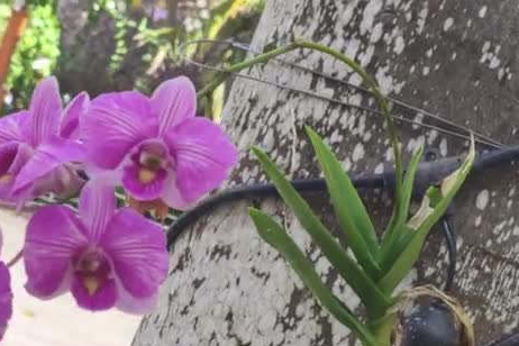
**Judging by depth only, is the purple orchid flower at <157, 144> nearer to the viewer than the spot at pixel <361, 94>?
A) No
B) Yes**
B)

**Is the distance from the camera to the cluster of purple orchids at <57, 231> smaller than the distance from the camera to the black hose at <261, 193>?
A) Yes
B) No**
A)

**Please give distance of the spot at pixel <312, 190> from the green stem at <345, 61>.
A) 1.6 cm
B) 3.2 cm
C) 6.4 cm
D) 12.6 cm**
D)

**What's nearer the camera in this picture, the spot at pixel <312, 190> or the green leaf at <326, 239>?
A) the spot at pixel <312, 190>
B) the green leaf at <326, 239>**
B)

